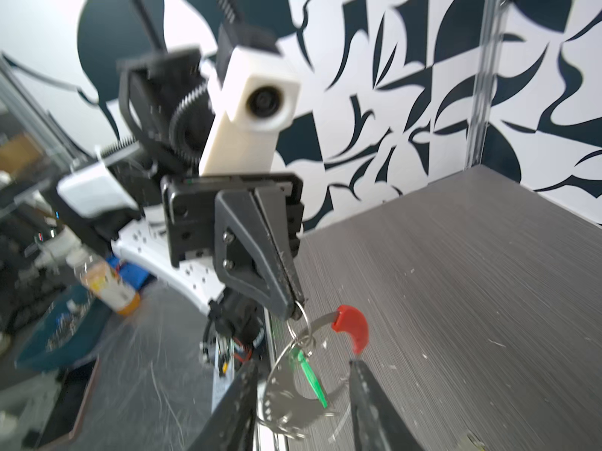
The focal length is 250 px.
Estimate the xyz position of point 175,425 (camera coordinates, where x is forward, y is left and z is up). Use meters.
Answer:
(0.459, 0.227, -0.340)

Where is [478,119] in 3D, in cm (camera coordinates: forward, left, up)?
(73.3, -51.8, 28.9)

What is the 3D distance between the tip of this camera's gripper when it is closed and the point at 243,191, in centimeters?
10.8

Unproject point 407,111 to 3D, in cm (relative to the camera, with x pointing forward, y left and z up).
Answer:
(69.6, -29.4, 29.6)

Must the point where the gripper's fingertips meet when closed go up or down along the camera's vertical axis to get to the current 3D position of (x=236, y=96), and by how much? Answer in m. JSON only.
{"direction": "up", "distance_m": 0.111}

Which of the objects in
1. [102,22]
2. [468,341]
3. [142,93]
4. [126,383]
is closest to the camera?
[142,93]

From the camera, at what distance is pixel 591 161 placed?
1.712 ft

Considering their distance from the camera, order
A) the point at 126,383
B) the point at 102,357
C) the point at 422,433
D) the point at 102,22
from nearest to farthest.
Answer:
1. the point at 422,433
2. the point at 102,22
3. the point at 126,383
4. the point at 102,357

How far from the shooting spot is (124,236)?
0.450 metres

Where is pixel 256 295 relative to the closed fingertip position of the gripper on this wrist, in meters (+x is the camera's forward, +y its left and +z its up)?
(0.071, 0.030, 0.008)

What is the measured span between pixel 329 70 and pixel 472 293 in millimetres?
550

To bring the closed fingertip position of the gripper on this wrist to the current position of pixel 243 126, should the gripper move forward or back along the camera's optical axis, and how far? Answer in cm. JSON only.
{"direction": "forward", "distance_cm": 4.5}

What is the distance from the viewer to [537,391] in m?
0.358

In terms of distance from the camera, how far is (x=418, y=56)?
0.628 m

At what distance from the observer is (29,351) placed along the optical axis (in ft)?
2.058

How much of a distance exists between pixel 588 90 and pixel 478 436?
629 mm

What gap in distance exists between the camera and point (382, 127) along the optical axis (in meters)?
0.707

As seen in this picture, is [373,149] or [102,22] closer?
[102,22]

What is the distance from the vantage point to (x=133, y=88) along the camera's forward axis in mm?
187

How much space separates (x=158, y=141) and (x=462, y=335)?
1.713 feet

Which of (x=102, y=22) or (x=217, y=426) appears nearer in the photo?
(x=217, y=426)

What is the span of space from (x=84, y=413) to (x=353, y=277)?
62.6 centimetres

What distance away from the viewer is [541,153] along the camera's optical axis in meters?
0.612

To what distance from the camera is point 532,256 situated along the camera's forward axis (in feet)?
1.663

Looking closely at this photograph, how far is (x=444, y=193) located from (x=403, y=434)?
773 mm

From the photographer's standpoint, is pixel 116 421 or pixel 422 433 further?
pixel 116 421

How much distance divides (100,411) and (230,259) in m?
0.600
